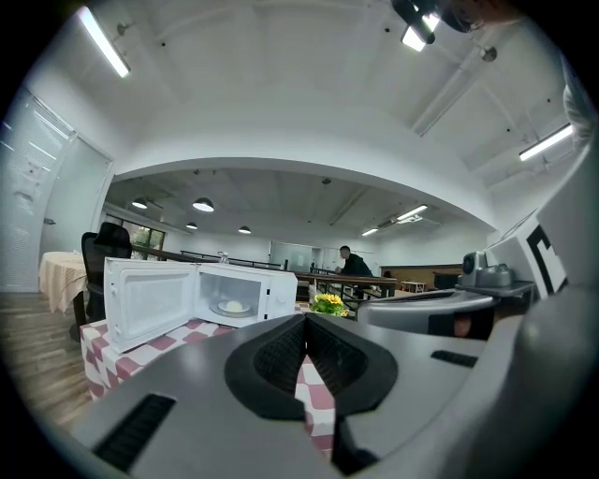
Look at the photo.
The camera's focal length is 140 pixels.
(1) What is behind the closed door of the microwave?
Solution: The microwave's door is open, not closed.
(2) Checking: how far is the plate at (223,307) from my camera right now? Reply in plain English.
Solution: The distance between the lens and the plate at (223,307) is 0.57 metres.
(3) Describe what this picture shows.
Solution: A gripper's view of an office-like room, with an open white microwave and yellow flowers on a checkered tablecloth and a person in dark clothing in the background.
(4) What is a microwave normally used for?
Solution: It is used for heating or cooking food.
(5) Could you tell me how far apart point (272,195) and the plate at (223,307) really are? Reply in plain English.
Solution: The actual distance between point (272,195) and the plate at (223,307) is close to 4.00 metres.
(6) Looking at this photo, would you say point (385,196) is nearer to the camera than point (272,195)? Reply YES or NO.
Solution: YES
